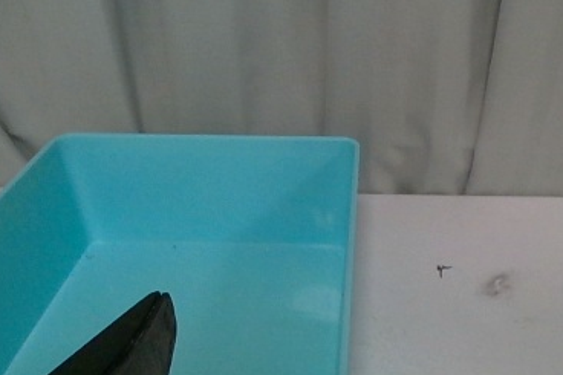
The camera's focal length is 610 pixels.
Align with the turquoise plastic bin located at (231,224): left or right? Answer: Left
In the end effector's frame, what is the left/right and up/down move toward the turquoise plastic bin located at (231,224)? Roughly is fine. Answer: Left: 11 centimeters, down: 23 centimeters
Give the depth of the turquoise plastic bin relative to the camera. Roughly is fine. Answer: 51 centimeters
